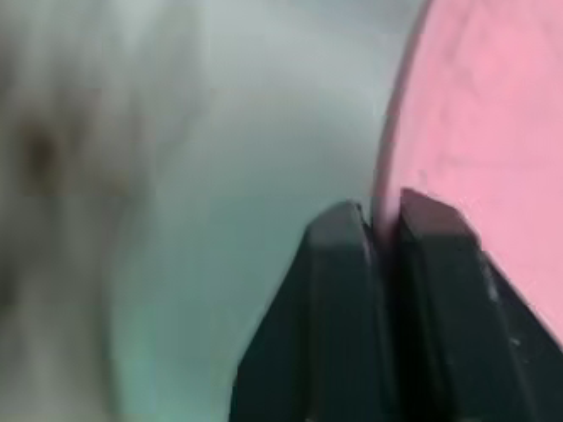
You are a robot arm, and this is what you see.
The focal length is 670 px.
The distance between the lens and the point at (333, 317) is 2.7 inches.
The Euclidean distance from the point at (333, 317) to the point at (465, 126) measures 2.5 inches.
The point at (465, 126) has a depth from the camera of 4.7 inches.
The depth of the point at (326, 305) is 2.7 inches.
